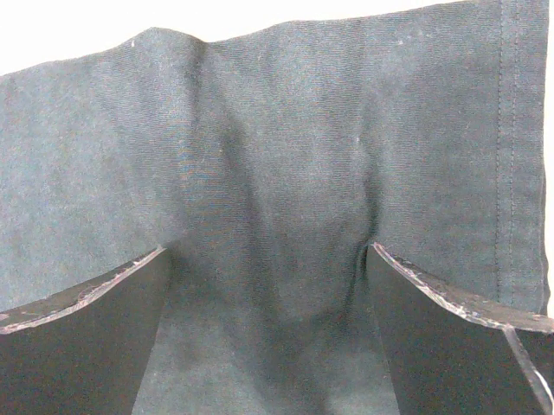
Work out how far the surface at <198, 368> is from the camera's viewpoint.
The camera is 16.0 cm from the surface at <198, 368>.

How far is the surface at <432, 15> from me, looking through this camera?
I'd estimate 14.8 cm.

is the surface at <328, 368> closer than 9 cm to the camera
no

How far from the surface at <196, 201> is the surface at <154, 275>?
Best guess: 3.9 cm.

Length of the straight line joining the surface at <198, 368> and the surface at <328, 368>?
Looks like 6.1 cm.

